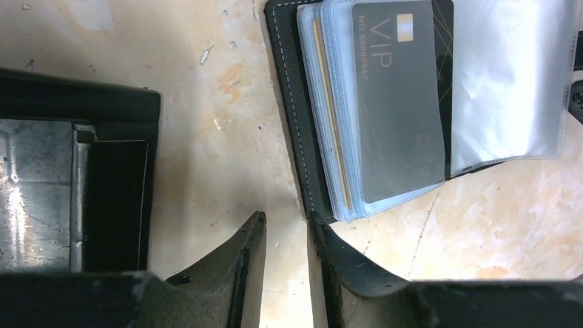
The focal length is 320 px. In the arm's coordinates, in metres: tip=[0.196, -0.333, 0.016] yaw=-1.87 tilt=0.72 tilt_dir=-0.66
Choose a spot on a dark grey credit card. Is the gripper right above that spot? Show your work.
Dark grey credit card: at (398, 27)
Going straight down, the gripper lands at: (280, 214)
Error right in the image ≈ 0.046 m
Error up in the image ≈ 0.084 m
Image right, in the arm's axes = (cos(yaw), sin(yaw)) = (cos(-1.87), sin(-1.87)) = (-0.295, -0.956)
Image up, in the arm's axes = (-sin(yaw), cos(yaw)) = (0.956, -0.295)
Move = error right * image right + error up * image up = 0.046 * (-0.295, -0.956) + 0.084 * (0.956, -0.295) = (0.067, -0.069) m
New position = tip + move = (0.196, -0.333) + (0.067, -0.069) = (0.263, -0.402) m
Distance to move = sqrt(0.067^2 + (-0.069)^2) = 0.096 m
Lined up (within 0.02 m)? 0.096 >= 0.02, so no
